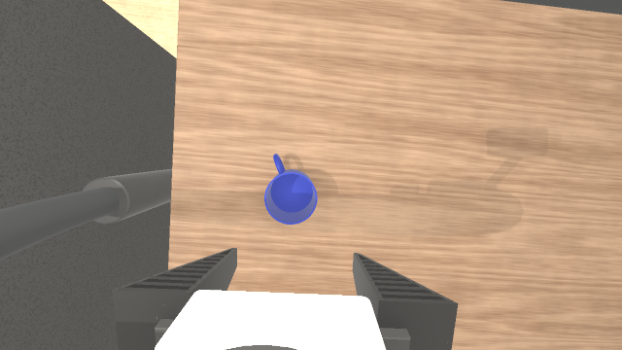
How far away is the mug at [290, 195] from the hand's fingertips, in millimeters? About 359 millimeters.
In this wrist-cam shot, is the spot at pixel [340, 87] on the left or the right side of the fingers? Should be right.
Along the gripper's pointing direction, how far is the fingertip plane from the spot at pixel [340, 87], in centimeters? Around 38.5 centimeters forward.
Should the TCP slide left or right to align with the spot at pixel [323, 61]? Hmm, right.
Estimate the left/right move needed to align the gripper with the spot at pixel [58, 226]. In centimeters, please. Maybe 33.6 centimeters left.
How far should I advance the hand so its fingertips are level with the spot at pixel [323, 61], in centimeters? 38.7 centimeters along the approach axis.
